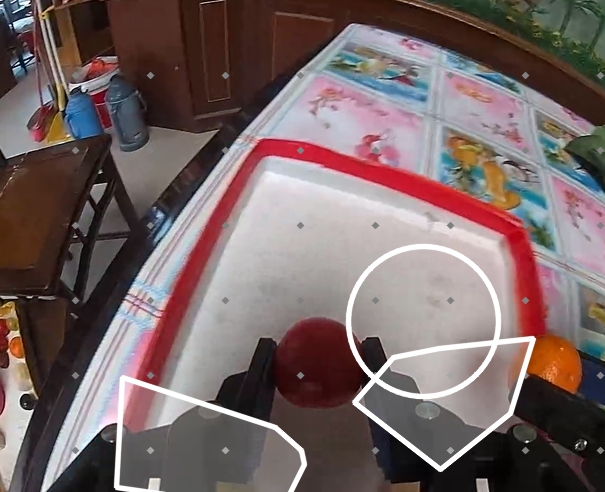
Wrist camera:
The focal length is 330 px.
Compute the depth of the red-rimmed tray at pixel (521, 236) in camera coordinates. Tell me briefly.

Estimated at 7.6 in.

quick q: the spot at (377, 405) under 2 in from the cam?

no

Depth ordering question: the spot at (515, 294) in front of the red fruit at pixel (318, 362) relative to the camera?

no

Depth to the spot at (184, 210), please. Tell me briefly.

Approximately 7.9 in.

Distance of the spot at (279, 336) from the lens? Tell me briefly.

6.5 in, roughly.

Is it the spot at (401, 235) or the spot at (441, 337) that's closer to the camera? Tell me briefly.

Going with the spot at (441, 337).

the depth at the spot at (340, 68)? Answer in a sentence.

I'd say 13.5 in.

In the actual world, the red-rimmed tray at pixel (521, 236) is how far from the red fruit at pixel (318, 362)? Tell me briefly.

Looks like 7.1 in.

